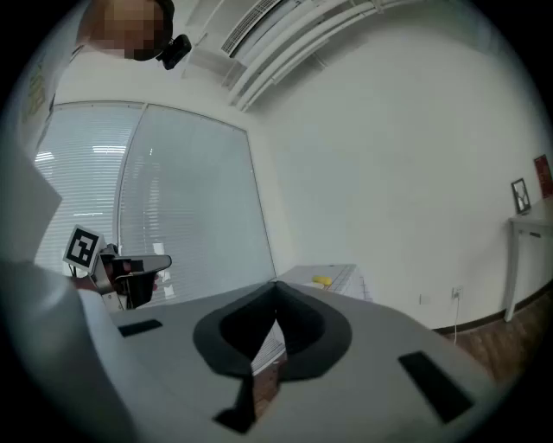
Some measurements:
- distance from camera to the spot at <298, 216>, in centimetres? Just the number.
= 125.5
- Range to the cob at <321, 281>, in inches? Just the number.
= 29.3
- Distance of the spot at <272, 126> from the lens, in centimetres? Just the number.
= 142.9
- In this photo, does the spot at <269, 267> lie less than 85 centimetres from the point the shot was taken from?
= no
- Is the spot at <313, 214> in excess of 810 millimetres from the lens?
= yes
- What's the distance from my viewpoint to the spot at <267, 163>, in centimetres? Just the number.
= 139.7
